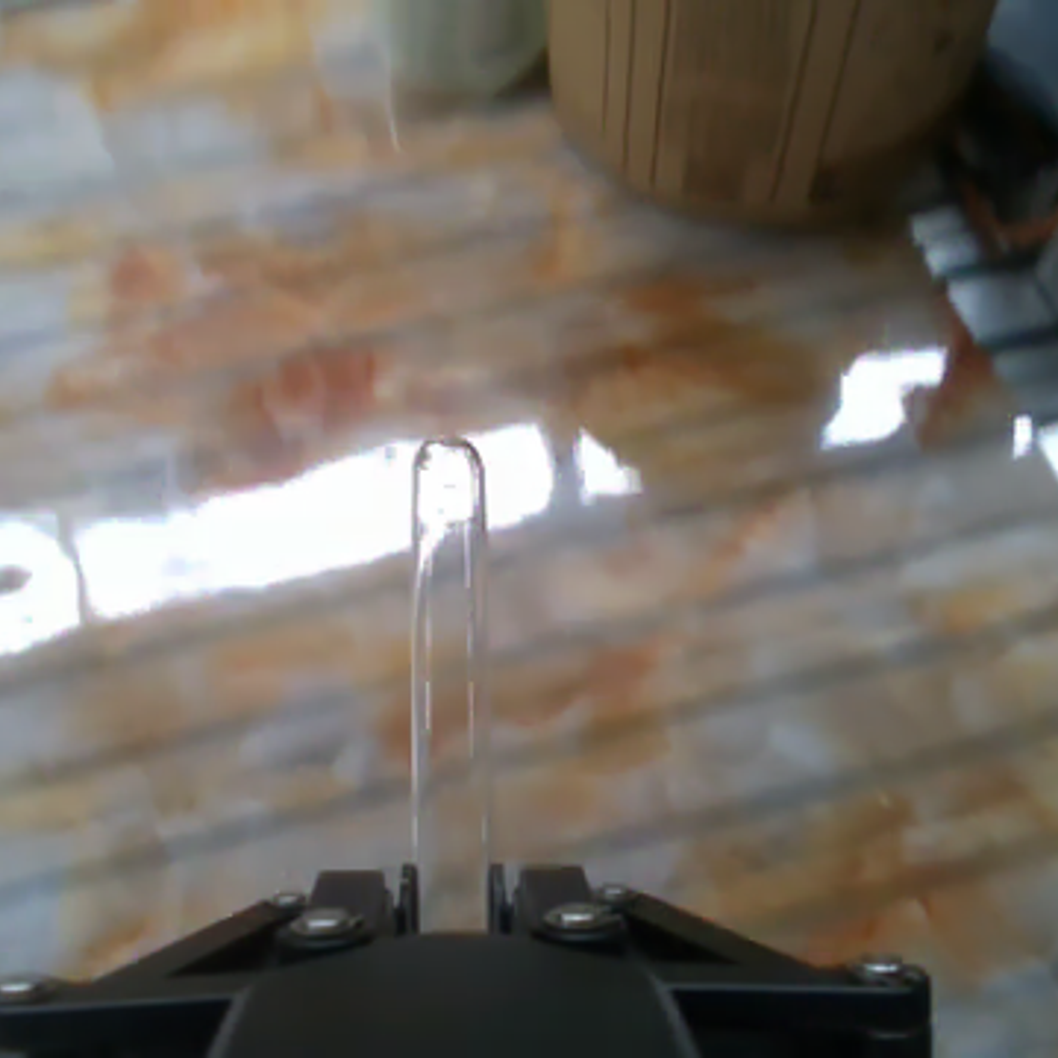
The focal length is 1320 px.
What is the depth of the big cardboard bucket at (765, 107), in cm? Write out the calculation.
Real size ≈ 17.2 cm
Edges: (559, 111), (950, 111)
Size in the image = 950 − 559 = 391 px
Distance from the camera = focal length × real size / size in the image = 1320 × 17.2 / 391 = 58.1 cm
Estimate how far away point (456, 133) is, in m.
0.641
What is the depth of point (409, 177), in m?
0.629
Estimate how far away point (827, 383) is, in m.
0.570
